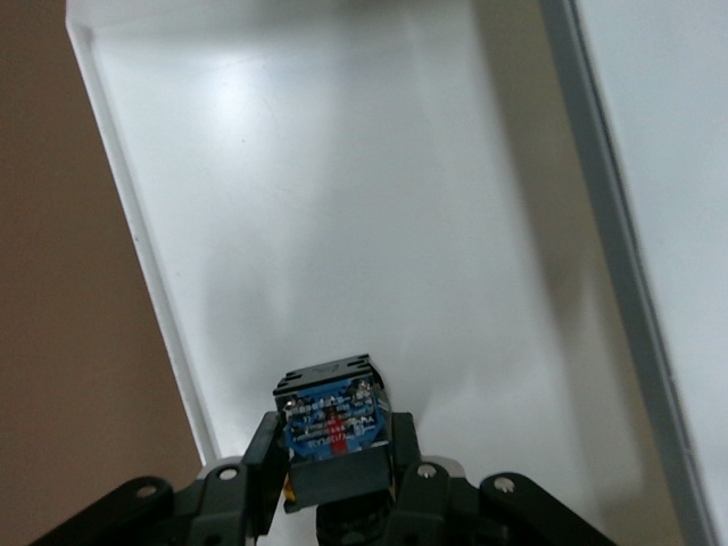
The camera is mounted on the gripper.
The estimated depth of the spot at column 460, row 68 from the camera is 181 mm.
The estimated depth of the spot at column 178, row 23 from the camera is 175 mm.
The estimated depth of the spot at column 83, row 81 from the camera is 185 mm.
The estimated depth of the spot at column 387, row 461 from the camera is 135 mm.
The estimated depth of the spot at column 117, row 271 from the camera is 192 mm.
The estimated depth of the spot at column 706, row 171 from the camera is 169 mm.
